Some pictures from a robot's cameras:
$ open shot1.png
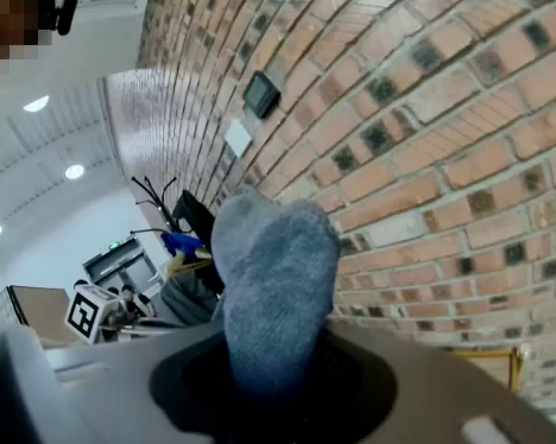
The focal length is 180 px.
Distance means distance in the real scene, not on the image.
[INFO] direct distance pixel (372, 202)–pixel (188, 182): 94.6 cm
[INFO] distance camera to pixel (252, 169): 53.6 cm
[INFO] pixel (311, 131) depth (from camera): 35.6 cm
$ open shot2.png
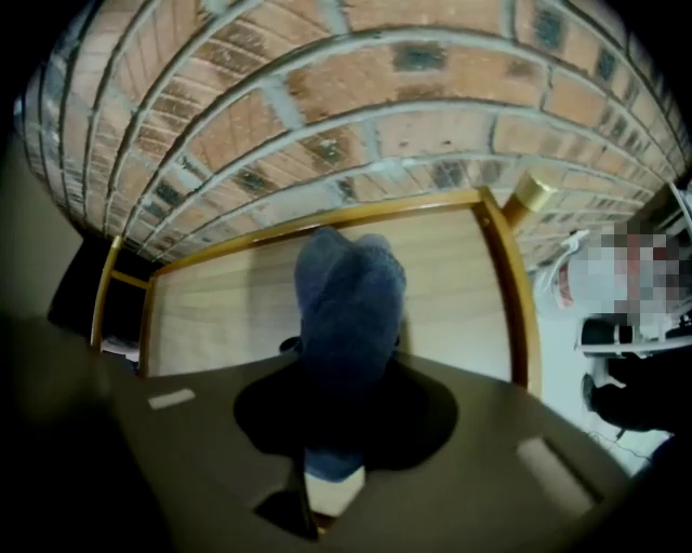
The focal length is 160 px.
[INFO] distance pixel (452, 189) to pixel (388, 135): 12.0 cm
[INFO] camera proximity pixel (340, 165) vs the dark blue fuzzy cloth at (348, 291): the dark blue fuzzy cloth at (348, 291)
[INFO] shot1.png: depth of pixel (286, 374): 6.0 cm
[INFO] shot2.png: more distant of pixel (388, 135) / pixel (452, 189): pixel (452, 189)
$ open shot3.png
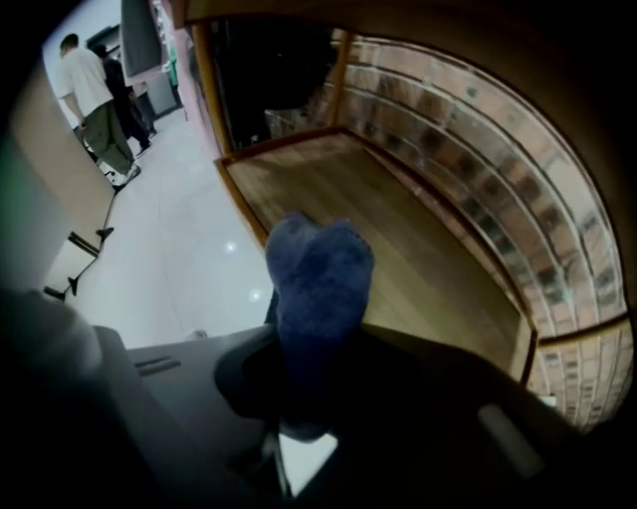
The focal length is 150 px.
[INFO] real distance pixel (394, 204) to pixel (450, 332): 20.1 cm
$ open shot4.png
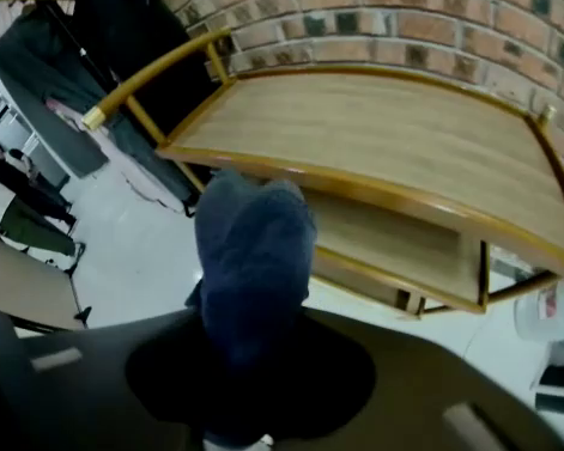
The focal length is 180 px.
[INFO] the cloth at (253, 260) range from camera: 7.1 cm
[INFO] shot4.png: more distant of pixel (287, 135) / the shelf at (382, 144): pixel (287, 135)
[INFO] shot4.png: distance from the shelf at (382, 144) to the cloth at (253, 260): 19.3 cm
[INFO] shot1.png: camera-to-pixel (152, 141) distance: 109.5 cm
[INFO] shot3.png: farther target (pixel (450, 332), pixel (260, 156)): pixel (260, 156)
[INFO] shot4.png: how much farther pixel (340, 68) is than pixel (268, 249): 19.9 cm
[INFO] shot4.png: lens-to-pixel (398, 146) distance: 17.4 cm
